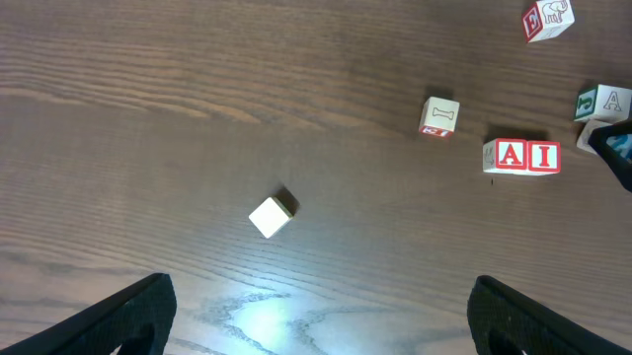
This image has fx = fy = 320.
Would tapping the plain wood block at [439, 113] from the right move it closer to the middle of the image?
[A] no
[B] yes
[B]
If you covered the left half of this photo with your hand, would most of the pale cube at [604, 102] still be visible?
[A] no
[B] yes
[B]
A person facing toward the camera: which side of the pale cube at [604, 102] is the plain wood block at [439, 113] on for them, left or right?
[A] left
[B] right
[B]
